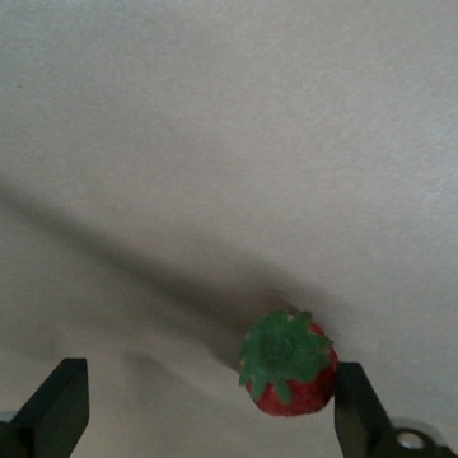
Teleop here, how wide is the small red strawberry seen at x=288, y=364 so I can set the jaws? Reply in plain English. -> The span of the small red strawberry seen at x=288, y=364 from edge to edge is 30 mm.
How far away does the small red strawberry seen at x=288, y=364 sit from the point where this was shot? Reply in plain English. -> In this image, the depth of the small red strawberry seen at x=288, y=364 is roughly 145 mm.
